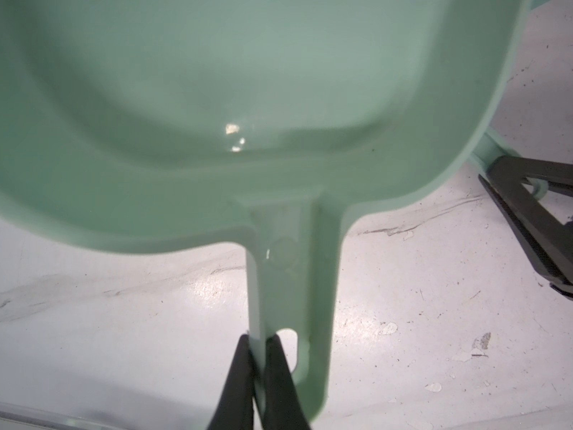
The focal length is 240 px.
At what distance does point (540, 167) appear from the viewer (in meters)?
0.170

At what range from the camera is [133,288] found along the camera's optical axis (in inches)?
8.96

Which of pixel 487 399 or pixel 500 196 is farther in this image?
pixel 487 399

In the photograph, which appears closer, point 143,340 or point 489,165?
point 489,165

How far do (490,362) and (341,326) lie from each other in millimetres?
167

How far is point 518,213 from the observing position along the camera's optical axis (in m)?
0.170

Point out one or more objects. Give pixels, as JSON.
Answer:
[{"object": "dustpan", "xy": [183, 111]}]

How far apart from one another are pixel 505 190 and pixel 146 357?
0.334 m

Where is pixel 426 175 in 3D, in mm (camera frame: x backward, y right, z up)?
(-81, 43, 12)

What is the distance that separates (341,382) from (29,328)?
330 millimetres

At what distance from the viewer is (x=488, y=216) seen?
25.9cm

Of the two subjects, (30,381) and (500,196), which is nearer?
(500,196)

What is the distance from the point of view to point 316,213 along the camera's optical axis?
76mm

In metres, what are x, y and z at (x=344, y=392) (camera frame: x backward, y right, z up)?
(-0.272, 0.061, -0.180)

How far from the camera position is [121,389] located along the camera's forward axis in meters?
0.243

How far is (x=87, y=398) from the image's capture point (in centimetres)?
24.0

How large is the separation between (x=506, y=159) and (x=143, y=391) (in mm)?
372

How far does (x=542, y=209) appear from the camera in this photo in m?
0.165
